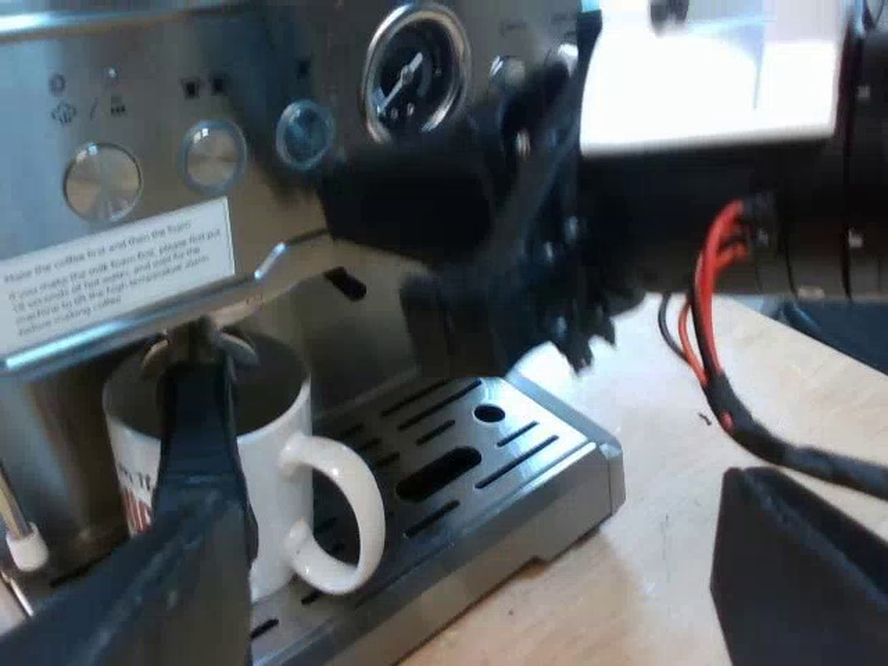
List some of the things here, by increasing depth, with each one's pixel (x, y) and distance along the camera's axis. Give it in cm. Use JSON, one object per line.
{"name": "silver espresso machine", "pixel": [161, 164], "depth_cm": 21.9}
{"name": "white mug", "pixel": [278, 450], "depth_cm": 33.5}

